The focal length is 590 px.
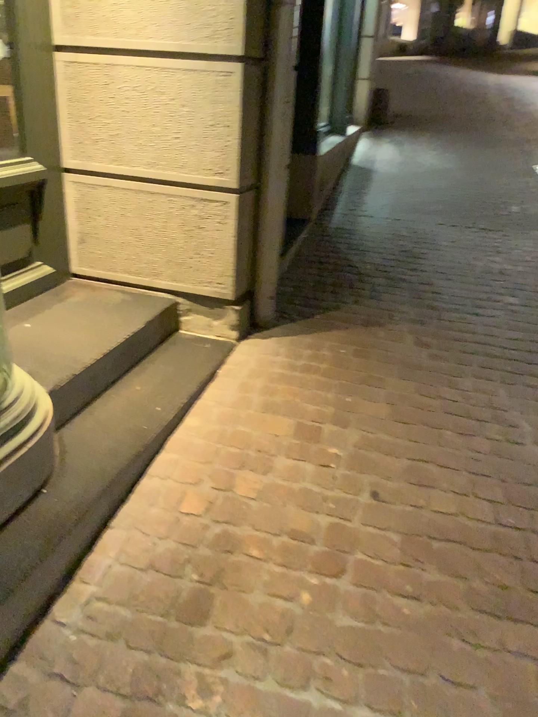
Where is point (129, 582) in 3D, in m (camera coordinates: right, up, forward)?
(-0.36, -0.60, 1.53)

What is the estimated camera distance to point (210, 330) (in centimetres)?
269

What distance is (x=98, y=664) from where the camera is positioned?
1.34 meters

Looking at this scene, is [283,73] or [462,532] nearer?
[462,532]

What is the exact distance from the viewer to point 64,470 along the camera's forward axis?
1722 mm

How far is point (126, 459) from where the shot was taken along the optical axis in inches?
73.1

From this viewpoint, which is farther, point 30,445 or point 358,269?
point 358,269

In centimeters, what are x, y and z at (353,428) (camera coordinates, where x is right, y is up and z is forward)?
(31, -28, 217)

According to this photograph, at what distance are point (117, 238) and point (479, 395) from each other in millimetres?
1703

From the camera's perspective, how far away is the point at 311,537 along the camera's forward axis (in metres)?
1.70

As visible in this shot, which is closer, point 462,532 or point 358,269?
point 462,532

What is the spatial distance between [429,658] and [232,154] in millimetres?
1889

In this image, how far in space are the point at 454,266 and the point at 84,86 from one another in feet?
7.80

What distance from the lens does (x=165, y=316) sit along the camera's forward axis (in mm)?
2664

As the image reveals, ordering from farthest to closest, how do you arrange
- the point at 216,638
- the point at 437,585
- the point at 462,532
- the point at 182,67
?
the point at 182,67 > the point at 462,532 > the point at 437,585 > the point at 216,638

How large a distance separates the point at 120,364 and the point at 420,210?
3.29 metres

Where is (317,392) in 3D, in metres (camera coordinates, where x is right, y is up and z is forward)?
(0.19, -0.17, 2.37)

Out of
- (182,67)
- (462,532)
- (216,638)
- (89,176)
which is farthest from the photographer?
(89,176)

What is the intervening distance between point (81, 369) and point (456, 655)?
1.45m

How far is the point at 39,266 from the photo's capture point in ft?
8.59

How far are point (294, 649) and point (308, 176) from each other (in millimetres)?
3650

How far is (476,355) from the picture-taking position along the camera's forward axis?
2699mm

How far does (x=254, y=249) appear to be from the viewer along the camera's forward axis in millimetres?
2756
